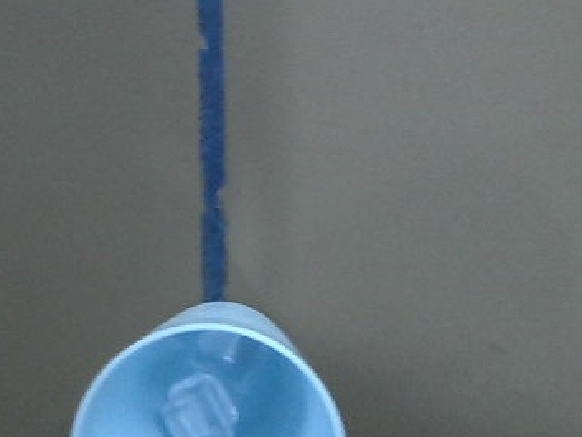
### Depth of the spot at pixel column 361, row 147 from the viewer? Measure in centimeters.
The spot at pixel column 361, row 147 sits about 29.3 cm away.

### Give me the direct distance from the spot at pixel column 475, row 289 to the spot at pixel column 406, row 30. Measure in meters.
Around 0.102 m.

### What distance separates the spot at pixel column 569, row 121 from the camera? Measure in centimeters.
The spot at pixel column 569, row 121 sits about 29.6 cm away.

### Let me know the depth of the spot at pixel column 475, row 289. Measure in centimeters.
30.1 cm from the camera.

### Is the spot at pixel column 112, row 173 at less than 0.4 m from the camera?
yes

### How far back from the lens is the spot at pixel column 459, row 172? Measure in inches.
The camera is 11.6 in from the spot at pixel column 459, row 172.

